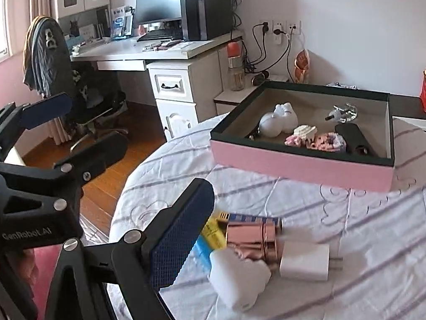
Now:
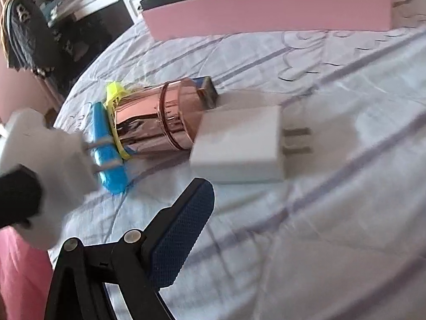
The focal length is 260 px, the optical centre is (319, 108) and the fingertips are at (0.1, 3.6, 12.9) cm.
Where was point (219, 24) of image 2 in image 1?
[273, 170]
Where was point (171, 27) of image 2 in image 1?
[234, 160]
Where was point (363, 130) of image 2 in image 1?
[369, 258]
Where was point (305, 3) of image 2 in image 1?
[338, 172]
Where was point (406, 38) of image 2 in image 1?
[398, 200]
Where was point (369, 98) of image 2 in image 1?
[373, 241]
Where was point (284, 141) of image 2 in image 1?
[327, 262]
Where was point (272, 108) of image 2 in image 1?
[324, 246]
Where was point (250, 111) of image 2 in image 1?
[311, 245]
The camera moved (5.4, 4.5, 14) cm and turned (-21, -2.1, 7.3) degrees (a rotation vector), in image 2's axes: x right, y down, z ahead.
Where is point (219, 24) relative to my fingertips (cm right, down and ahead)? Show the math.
Match in image 1: (273, 170)
Lens distortion: too large to triangulate
Depth by eye ~ 24.3 cm
Right of the camera ~ -10.4 cm
Down from the camera ~ -8.7 cm
Offset = (right, down, depth) - fingertips = (-10.4, -8.7, 24.3) - (0.1, 3.6, 12.9) = (-10.5, -12.3, 11.4) cm
Would closing now pinch that exact spot? no
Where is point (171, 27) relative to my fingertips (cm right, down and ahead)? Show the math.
Match in image 1: (234, 160)
Lens distortion: too large to triangulate
Depth by eye ~ 25.2 cm
Right of the camera ~ -17.0 cm
Down from the camera ~ -9.3 cm
Offset = (right, down, depth) - fingertips = (-17.0, -9.3, 25.2) - (0.1, 3.6, 12.9) = (-17.1, -12.9, 12.3) cm
Would closing now pinch that exact spot? no
